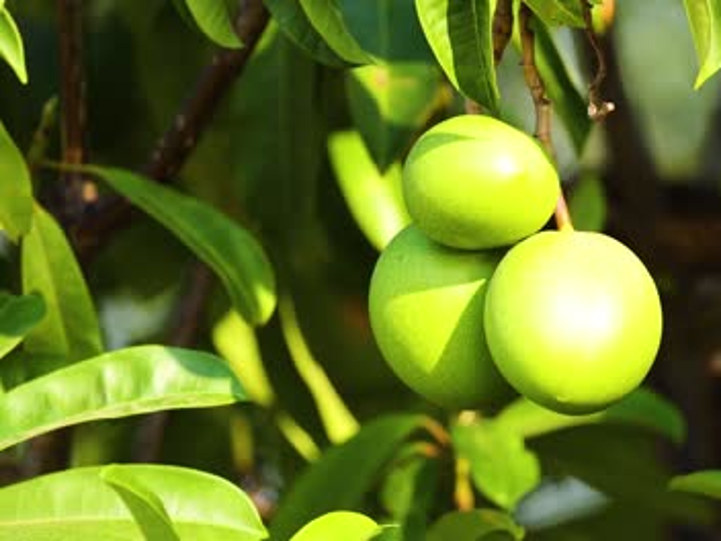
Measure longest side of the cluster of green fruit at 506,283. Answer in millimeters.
118mm
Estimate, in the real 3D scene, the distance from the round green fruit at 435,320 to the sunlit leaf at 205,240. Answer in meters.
0.219m
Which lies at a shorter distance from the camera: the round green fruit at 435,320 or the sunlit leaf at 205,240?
The round green fruit
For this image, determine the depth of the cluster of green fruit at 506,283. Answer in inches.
40.3in
